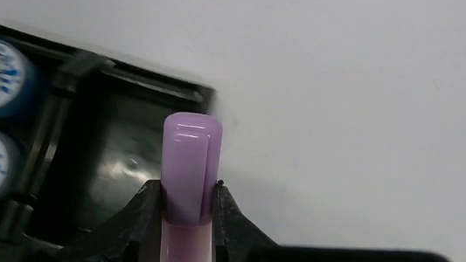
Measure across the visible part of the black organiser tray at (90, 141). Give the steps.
True span ≈ 18.2 cm
Edges: (17, 241), (75, 48)
Span in the image = √((75 − 17)² + (241 − 48)²) = 202 px
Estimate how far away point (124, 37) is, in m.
0.367
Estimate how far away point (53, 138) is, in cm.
27.3
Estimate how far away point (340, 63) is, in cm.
37.0
